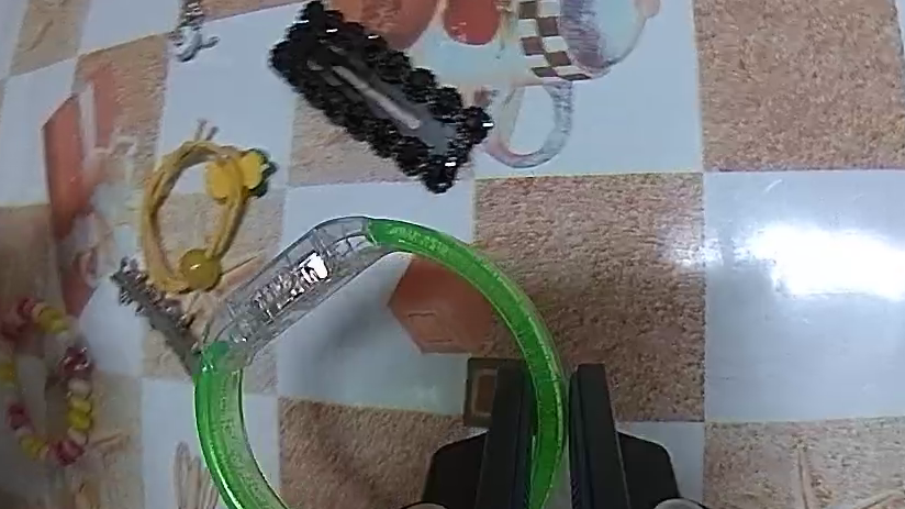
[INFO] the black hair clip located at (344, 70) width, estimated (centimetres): 3
